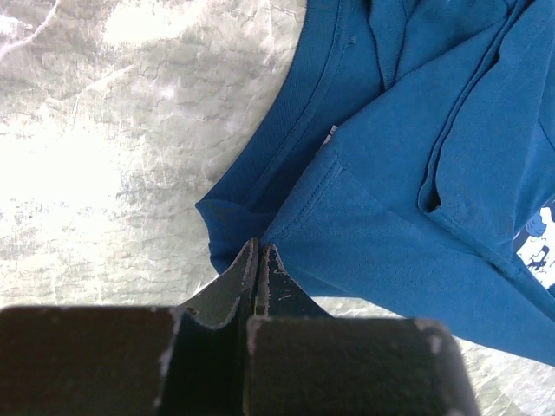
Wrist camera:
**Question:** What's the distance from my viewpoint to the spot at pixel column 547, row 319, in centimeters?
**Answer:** The spot at pixel column 547, row 319 sits about 29.9 centimeters away.

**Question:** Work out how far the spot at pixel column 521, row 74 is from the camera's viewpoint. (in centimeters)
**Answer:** I'd say 20.8 centimeters.

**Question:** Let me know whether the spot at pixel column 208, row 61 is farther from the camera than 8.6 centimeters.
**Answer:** yes

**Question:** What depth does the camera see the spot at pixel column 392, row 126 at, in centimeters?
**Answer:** About 19.9 centimeters from the camera.

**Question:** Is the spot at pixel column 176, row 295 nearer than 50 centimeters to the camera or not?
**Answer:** yes

